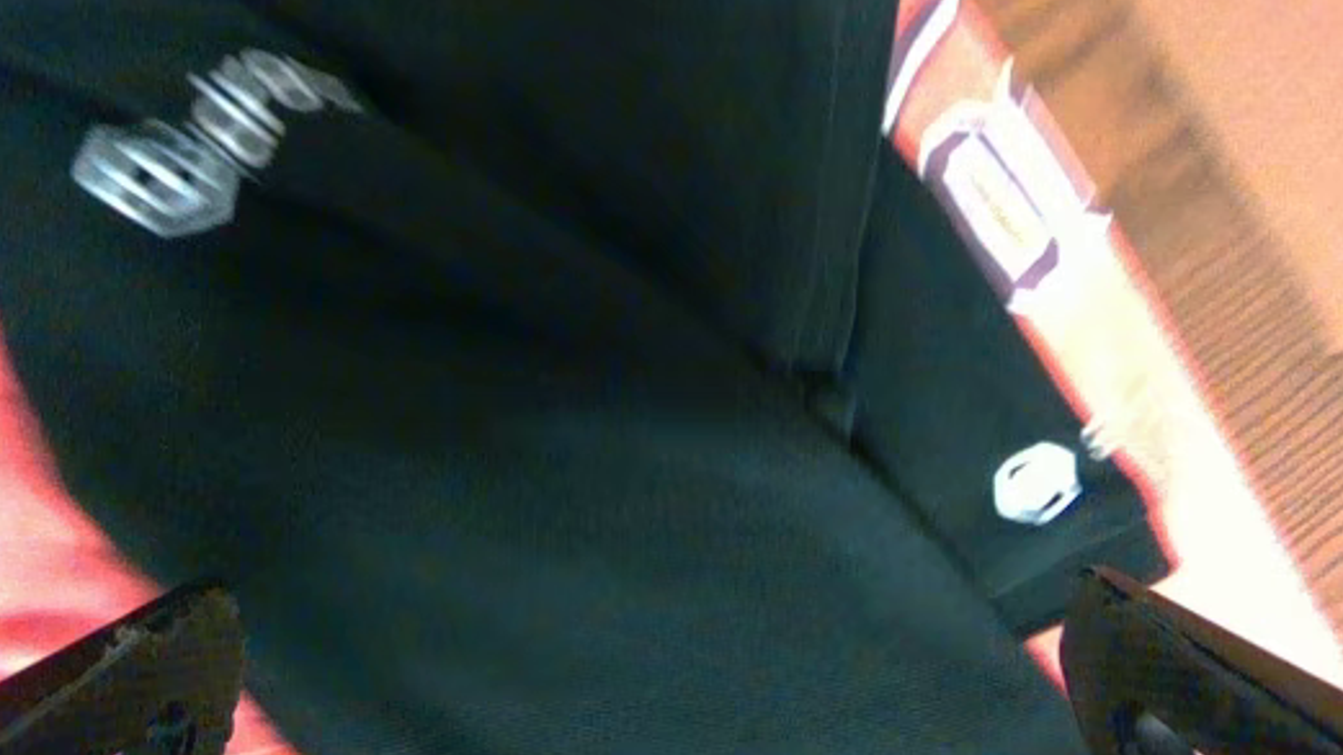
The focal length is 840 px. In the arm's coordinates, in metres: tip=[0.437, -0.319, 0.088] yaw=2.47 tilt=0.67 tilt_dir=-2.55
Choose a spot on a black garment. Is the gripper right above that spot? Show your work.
Black garment: at (527, 444)
Spot straight below the gripper: (558, 584)
Gap right in the image ≈ -0.008 m
Gap up in the image ≈ 0.027 m
Image right, in the arm's axes = (cos(yaw), sin(yaw)) = (cos(2.47), sin(2.47)) = (-0.783, 0.622)
Image up, in the arm's axes = (-sin(yaw), cos(yaw)) = (-0.622, -0.783)
Move = gap right × image right + gap up × image up = -0.008 × (-0.783, 0.622) + 0.027 × (-0.622, -0.783) = (-0.011, -0.026) m
Goal = tip + move = (0.437, -0.319) + (-0.011, -0.026) = (0.426, -0.345) m
Distance to move = √((-0.011)² + (-0.026)²) = 0.028 m
Lined up (within 0.02 m)? 0.028 ≥ 0.02, so no
